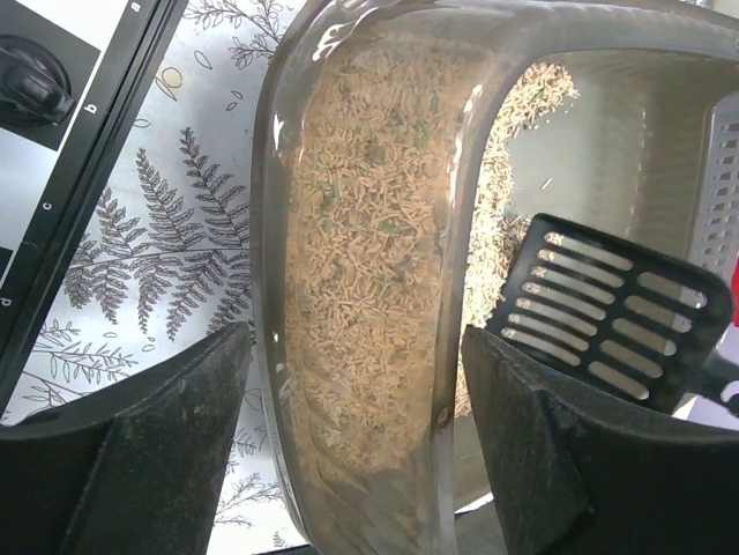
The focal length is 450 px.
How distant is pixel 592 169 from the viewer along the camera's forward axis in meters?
0.324

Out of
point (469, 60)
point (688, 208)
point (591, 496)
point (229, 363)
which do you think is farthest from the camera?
point (688, 208)

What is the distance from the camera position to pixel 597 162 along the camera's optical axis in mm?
323

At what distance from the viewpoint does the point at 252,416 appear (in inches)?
9.47

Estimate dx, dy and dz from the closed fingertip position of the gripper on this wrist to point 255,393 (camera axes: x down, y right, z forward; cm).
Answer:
(4.1, -5.4, 8.8)

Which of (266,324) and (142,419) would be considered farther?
(266,324)

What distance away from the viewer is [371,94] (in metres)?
0.110

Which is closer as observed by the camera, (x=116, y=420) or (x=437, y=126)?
(x=116, y=420)

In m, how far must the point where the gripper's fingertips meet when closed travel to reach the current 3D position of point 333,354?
0.027

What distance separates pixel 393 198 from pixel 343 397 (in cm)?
5.6

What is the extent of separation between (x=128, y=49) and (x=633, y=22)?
0.170 m

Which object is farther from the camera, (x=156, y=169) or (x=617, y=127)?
(x=617, y=127)

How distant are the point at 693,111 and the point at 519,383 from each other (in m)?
0.283

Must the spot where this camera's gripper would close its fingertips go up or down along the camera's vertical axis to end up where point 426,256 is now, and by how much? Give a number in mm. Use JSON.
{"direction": "up", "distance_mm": 24}

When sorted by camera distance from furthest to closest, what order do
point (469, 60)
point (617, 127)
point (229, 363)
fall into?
point (617, 127), point (229, 363), point (469, 60)

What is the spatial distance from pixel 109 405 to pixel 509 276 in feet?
0.840

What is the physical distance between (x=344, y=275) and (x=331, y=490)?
0.072 metres

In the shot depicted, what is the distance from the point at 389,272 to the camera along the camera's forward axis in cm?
11.5

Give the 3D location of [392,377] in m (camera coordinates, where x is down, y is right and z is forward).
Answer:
(0.026, 0.008, 0.121)

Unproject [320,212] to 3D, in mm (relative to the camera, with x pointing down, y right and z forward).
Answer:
(-18, -10, 116)

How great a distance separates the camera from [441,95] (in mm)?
106

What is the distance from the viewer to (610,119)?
0.316m

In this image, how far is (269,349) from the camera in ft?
0.432

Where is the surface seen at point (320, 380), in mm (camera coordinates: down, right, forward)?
(28, -11, 127)

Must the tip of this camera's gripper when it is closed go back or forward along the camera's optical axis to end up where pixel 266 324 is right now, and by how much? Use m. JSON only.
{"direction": "back", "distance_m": 0.020}

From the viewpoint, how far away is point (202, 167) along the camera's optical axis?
0.622 ft

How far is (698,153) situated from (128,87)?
1.049ft
